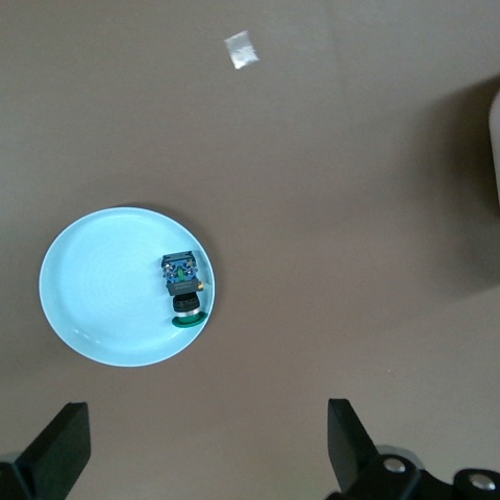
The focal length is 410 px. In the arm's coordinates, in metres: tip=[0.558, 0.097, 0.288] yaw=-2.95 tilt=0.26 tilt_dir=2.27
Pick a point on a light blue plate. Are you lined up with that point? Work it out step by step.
Light blue plate: pixel (106, 304)
Going straight down, the gripper lands at: (192, 230)
Gap right in the image: about -0.100 m
Gap up in the image: about -0.080 m
Image right, in the arm's axes = (cos(yaw), sin(yaw)) = (cos(-2.95), sin(-2.95)) = (-0.982, -0.190)
Image up, in the arm's axes = (-sin(yaw), cos(yaw)) = (0.190, -0.982)
Move = gap right * image right + gap up * image up = -0.100 * (-0.982, -0.190) + (-0.080) * (0.190, -0.982) = (0.083, 0.098) m
Target = tip + move = (0.558, 0.097) + (0.083, 0.098) = (0.641, 0.195) m
Distance to move = sqrt(0.083^2 + 0.098^2) = 0.128 m
Lined up (within 0.02 m)? 0.128 >= 0.02, so no
